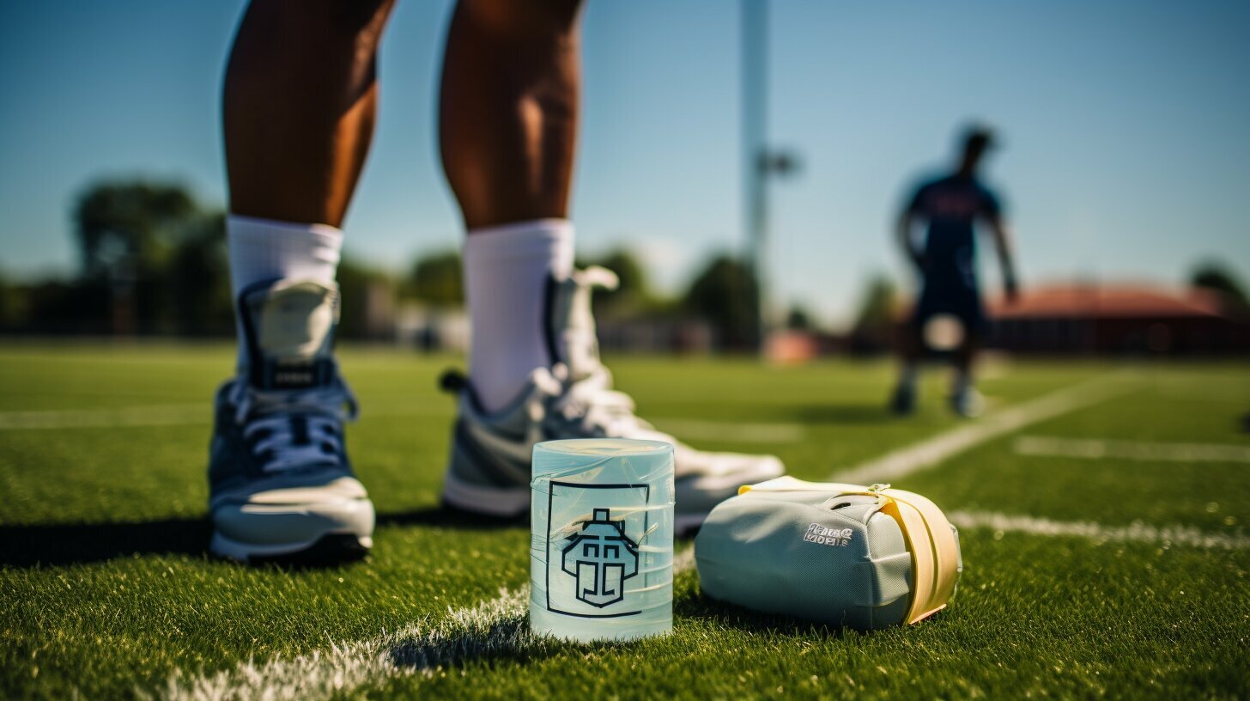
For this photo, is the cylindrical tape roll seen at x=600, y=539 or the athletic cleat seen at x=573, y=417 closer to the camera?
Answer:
the cylindrical tape roll
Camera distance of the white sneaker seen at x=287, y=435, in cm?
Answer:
69.2cm
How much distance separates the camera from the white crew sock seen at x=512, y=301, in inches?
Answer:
31.2in
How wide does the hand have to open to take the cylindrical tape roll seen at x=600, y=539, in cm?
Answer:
7.0cm
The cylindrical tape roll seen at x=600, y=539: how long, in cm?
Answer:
10.0cm
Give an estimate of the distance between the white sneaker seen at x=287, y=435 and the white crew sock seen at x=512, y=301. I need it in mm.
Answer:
194mm
